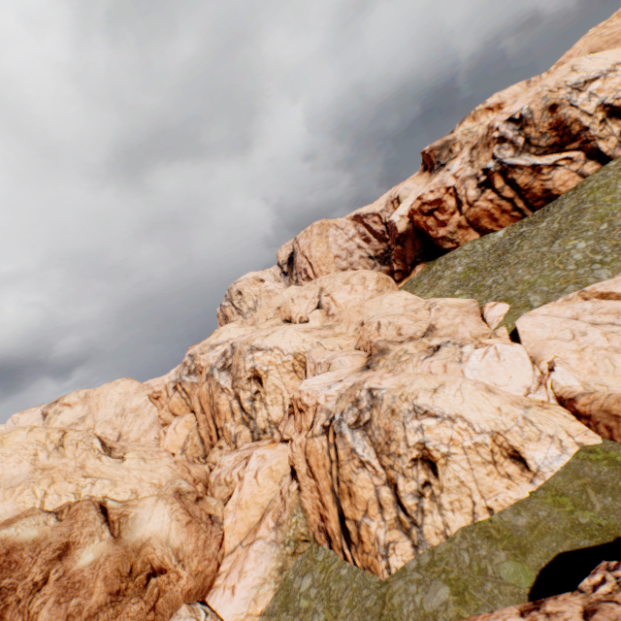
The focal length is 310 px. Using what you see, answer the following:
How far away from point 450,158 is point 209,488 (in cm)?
6929

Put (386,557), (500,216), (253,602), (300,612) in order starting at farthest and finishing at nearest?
(500,216)
(253,602)
(300,612)
(386,557)

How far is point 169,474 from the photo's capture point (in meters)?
27.7

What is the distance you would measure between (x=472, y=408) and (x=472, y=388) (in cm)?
159

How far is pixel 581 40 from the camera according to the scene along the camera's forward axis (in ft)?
175

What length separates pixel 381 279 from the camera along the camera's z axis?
174 feet

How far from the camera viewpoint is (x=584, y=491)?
1381cm

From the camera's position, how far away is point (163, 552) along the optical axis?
64.4ft

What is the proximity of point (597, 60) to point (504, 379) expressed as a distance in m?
47.6

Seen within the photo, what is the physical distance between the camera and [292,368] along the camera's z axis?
38.6 meters

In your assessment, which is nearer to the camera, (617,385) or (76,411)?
(617,385)

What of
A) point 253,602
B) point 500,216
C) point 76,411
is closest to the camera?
point 253,602

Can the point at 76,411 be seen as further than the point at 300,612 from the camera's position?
Yes

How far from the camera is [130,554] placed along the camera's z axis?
18.3 metres

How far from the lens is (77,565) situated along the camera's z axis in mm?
16516

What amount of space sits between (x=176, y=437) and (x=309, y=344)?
1161 inches

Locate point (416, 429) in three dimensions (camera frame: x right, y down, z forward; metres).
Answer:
(5.89, 6.59, 17.22)

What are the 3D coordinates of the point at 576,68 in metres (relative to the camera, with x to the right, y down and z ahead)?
(34.69, -31.53, 40.44)

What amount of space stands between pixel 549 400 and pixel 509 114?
44.1m

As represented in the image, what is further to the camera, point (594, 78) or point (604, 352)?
point (594, 78)

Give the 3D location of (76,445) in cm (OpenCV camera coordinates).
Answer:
(-1924, 1112, 2550)

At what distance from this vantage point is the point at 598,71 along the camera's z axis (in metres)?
38.2

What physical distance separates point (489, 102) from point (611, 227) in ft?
154
